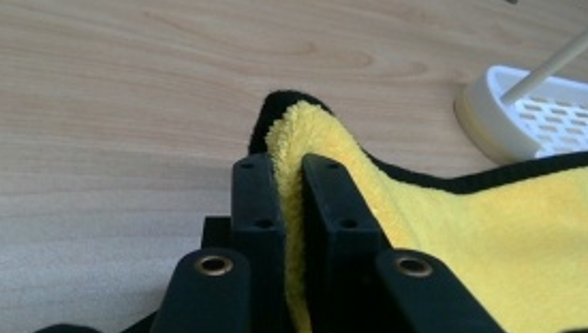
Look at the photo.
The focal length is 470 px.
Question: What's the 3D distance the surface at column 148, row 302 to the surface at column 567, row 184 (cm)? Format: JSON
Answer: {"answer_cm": 25.8}

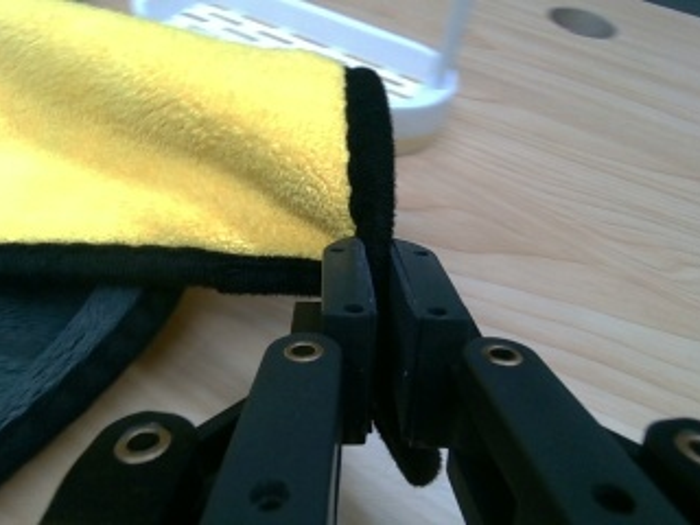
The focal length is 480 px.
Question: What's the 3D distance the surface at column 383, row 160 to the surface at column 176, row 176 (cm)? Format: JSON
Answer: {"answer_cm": 6.1}

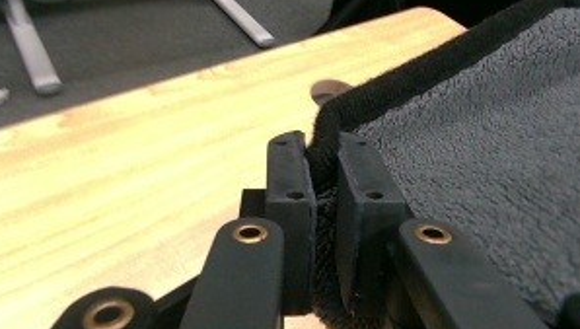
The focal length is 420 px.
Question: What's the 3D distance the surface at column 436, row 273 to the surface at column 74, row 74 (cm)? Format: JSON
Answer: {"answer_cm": 139.0}

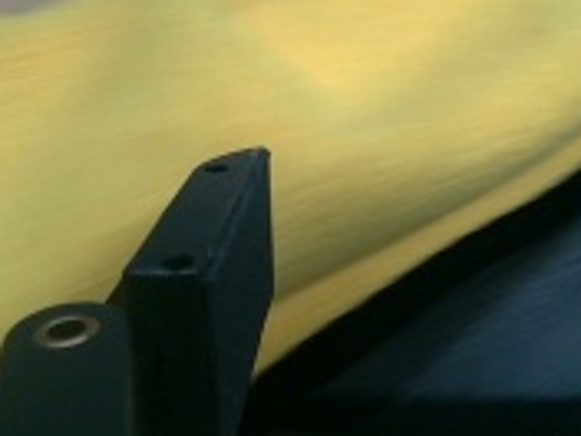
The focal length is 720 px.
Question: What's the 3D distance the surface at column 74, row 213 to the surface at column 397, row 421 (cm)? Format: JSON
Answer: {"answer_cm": 8.2}

